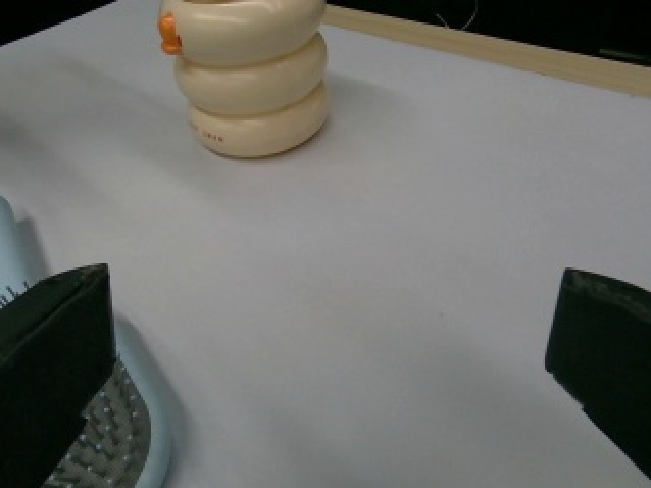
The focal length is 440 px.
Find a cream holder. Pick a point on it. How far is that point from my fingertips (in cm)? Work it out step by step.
Where the fingertips would meet: at (319, 279), depth ≈ 11.2 cm
Cream holder: at (247, 47), depth ≈ 24.6 cm
Ahead = object depth - fingertip depth = 24.6 - 11.2 = 13.4 cm
Right of the fingertips ≈ -2.9 cm
Down from the fingertips ≈ -11.9 cm
Total distance = √(ahead² + right² + down²) = √(13.4² + (-2.9)² + (-11.9)²) = 18.2 cm
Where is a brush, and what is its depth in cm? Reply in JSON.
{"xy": [119, 454], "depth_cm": 15.9}
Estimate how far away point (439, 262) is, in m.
0.224
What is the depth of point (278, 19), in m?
0.243
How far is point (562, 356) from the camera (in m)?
0.082
